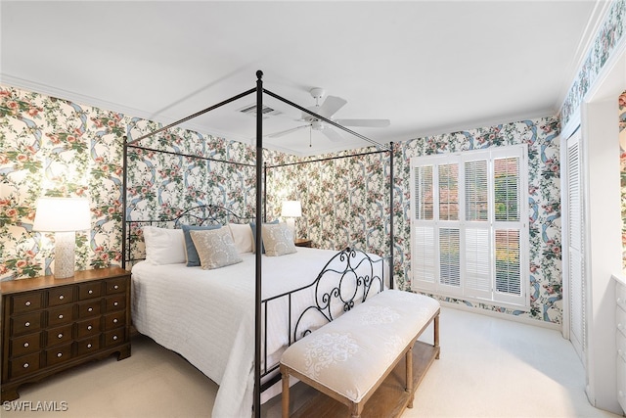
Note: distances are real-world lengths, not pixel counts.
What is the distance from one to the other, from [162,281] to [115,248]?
1.01 metres

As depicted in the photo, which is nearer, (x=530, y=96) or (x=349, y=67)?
(x=349, y=67)

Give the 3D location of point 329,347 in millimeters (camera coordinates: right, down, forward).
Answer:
(98, 838, 1723)

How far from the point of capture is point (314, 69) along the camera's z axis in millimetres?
2326

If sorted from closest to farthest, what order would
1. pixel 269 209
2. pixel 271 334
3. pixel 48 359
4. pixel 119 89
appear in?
pixel 271 334 < pixel 48 359 < pixel 119 89 < pixel 269 209

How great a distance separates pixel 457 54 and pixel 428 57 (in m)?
0.20

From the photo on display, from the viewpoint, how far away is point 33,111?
2588 millimetres

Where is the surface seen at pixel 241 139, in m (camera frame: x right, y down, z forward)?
(-1.10, -1.06, 4.32)

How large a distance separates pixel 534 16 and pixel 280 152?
391cm

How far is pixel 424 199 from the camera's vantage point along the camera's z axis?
13.6ft

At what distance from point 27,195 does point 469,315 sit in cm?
495

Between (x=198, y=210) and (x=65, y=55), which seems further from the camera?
(x=198, y=210)

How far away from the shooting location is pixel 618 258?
2006mm

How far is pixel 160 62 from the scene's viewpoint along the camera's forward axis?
86.7 inches

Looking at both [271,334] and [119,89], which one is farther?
[119,89]

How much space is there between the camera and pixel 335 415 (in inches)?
71.2

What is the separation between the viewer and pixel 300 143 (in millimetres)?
4785

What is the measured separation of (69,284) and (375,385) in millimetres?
2489

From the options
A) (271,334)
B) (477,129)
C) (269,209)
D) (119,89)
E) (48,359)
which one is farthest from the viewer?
(269,209)

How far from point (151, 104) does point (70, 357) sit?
8.05ft

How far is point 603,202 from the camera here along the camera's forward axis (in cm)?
204

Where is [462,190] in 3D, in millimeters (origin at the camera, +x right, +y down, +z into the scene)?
(2032, -253, 3863)

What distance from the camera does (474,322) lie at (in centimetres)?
345
